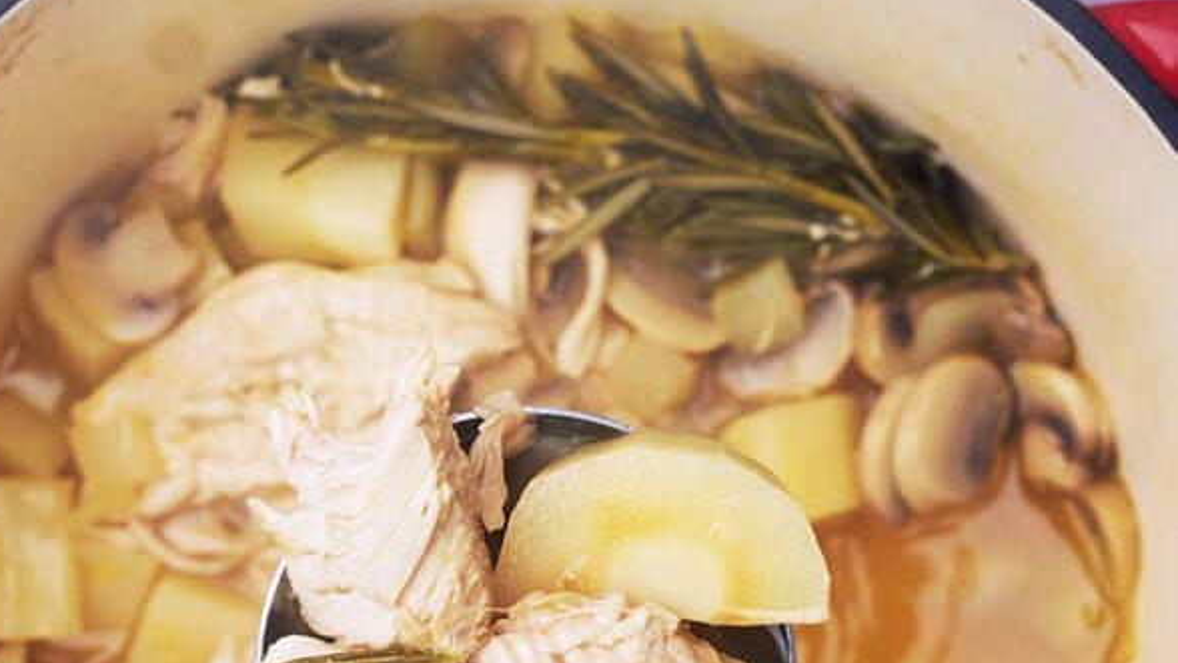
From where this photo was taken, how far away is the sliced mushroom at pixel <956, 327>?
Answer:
I'd say 21.4 in.
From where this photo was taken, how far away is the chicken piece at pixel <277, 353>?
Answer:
I'd say 21.2 in.
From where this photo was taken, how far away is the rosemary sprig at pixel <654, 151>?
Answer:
I'd say 21.4 in.
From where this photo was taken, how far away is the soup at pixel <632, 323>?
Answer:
I'd say 21.4 in.
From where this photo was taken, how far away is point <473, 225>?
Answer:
I'd say 21.4 in.
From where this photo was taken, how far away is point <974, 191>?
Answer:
I'd say 21.2 in.
